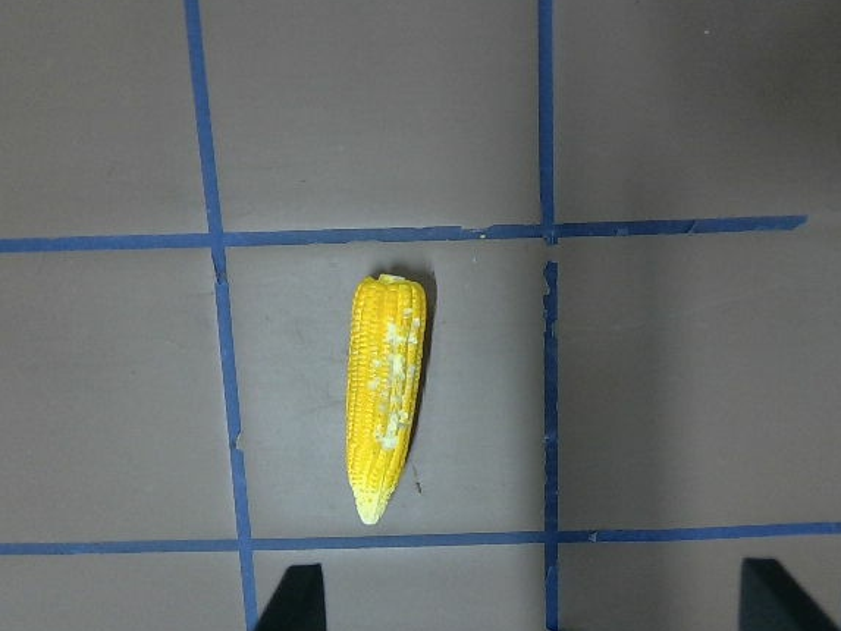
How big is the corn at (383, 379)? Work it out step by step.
Actual size ≈ 18.3 cm
Edge pixels: (372, 523), (392, 276)
Size in the image = sqrt((392 - 372)^2 + (523 - 276)^2) = 248 px
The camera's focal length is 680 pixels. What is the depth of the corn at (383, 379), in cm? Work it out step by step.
Distance from the camera = focal length * actual size / size in the image = 680 * 18.3 / 248 = 50.2 cm
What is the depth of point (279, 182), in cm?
48.4
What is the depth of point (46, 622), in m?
0.550
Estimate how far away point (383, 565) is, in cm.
54.2
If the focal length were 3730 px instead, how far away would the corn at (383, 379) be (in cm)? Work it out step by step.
Distance from the camera = focal length * actual size / size in the image = 3730 * 18.3 / 248 = 275.2 cm
